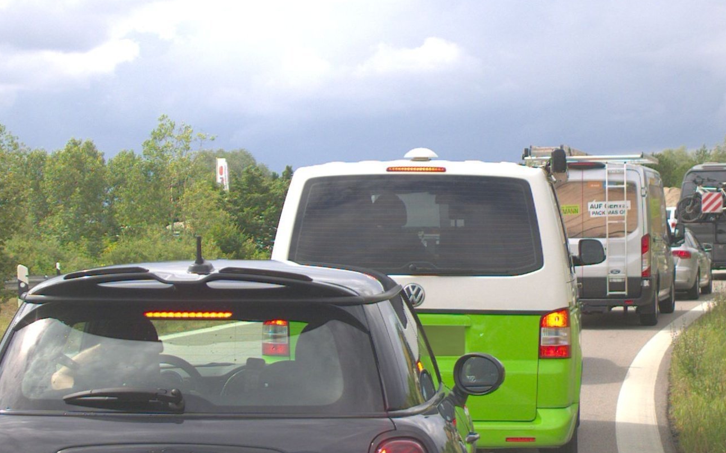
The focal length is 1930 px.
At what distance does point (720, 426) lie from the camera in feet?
46.9

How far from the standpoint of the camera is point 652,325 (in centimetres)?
2903

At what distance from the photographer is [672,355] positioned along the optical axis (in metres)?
22.9

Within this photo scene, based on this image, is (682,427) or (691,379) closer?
(682,427)

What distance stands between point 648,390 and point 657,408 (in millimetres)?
1811

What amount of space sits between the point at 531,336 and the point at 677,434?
413 cm

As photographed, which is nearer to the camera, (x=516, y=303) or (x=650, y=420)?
(x=516, y=303)

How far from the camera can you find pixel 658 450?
1346 cm

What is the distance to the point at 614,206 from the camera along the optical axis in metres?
28.3

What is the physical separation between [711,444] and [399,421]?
8320 millimetres

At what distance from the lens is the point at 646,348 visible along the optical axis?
24.1 metres

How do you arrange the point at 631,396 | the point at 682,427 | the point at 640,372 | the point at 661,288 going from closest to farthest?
the point at 682,427
the point at 631,396
the point at 640,372
the point at 661,288

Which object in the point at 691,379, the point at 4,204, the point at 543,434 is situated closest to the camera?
the point at 543,434

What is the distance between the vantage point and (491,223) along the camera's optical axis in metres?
13.1

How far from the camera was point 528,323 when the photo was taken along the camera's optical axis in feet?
35.3

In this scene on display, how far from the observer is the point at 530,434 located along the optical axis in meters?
10.7

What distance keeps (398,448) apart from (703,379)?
545 inches

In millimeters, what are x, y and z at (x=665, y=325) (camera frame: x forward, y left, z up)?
(28898, -4524, -1470)

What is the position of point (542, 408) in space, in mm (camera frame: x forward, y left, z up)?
(10753, -1002, -1010)

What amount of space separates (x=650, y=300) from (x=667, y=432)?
533 inches

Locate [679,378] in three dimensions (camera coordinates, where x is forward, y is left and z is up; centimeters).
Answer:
(1965, -322, -154)

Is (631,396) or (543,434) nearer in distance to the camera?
(543,434)

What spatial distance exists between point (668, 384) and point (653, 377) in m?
0.76
